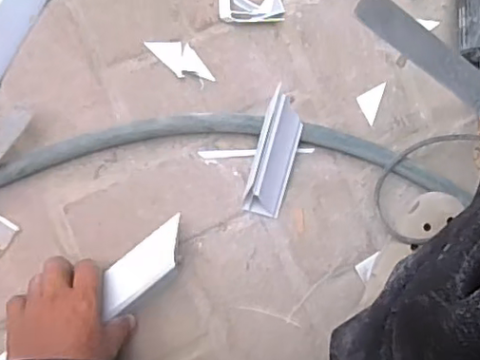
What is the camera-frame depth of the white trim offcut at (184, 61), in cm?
67.2
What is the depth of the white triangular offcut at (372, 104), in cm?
69.5
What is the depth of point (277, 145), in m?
0.678
